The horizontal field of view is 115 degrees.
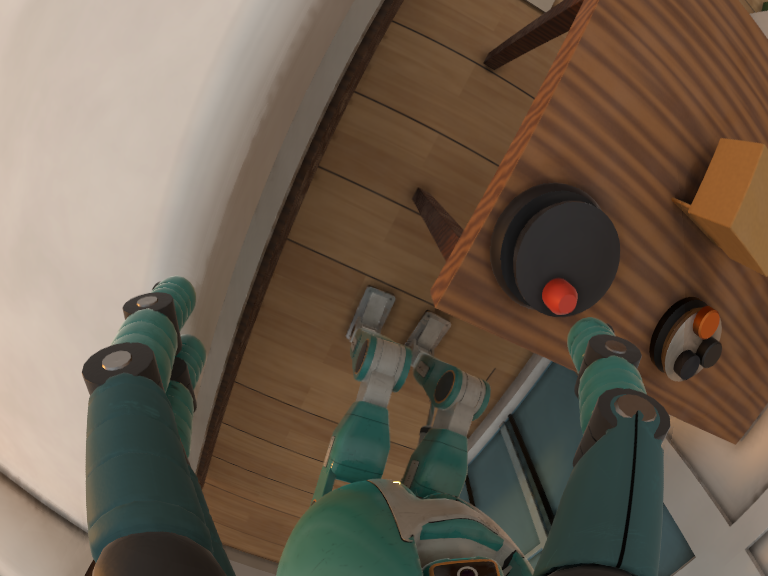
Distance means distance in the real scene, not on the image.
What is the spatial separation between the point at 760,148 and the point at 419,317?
1084mm

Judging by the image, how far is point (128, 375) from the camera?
0.205 feet

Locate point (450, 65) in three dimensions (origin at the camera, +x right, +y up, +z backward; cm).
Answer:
(18.8, 63.0, -95.1)

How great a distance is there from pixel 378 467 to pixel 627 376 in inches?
27.17

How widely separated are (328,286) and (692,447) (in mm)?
1093

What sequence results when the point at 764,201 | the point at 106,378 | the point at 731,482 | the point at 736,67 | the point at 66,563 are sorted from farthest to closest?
the point at 66,563
the point at 731,482
the point at 736,67
the point at 764,201
the point at 106,378

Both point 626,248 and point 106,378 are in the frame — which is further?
point 626,248

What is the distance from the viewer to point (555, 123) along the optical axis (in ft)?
0.94

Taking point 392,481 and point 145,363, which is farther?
point 392,481

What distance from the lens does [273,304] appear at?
1.22 metres

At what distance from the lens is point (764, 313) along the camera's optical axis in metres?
0.36

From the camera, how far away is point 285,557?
46.1 centimetres

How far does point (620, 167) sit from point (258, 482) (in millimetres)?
1803

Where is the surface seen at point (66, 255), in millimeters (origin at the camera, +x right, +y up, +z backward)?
(-494, 51, -453)

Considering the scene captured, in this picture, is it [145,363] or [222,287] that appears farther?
[222,287]

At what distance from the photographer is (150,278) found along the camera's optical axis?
473 millimetres

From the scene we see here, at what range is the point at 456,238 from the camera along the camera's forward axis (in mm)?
542

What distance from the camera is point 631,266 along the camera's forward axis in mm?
334

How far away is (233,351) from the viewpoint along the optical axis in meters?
1.03

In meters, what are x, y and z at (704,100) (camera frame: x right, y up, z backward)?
(0.333, 0.195, -0.266)

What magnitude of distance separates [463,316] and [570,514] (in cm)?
30.1

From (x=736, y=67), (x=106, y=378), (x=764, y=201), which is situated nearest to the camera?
(x=106, y=378)

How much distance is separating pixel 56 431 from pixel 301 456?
1039mm
